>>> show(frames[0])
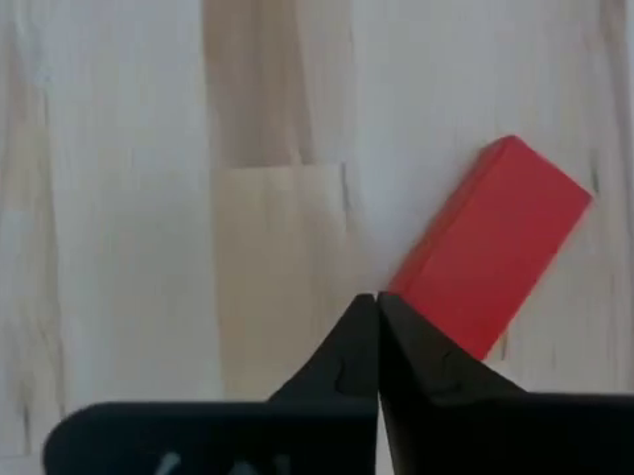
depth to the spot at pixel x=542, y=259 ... 0.11 m
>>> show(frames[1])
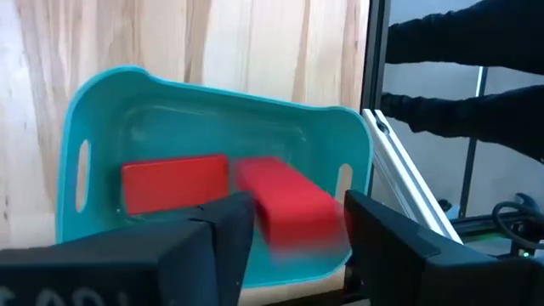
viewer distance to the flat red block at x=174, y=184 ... 0.17 m
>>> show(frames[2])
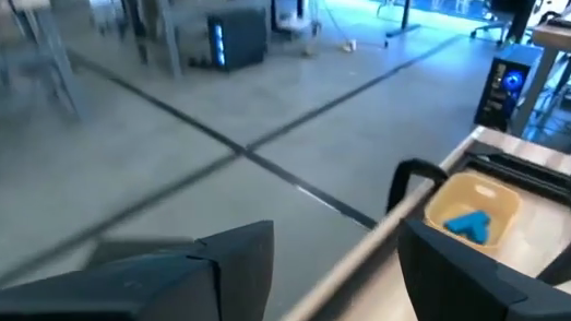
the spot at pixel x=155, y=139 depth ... 2.39 m
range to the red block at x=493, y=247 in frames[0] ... 0.11 m
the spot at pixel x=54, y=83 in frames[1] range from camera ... 0.15 m
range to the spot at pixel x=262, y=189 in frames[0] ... 0.12 m
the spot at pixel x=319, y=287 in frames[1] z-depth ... 0.23 m
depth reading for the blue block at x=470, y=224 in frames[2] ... 0.52 m
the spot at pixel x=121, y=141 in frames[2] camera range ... 2.36 m
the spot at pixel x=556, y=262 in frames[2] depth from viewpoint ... 0.29 m
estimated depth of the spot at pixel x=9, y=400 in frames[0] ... 0.12 m
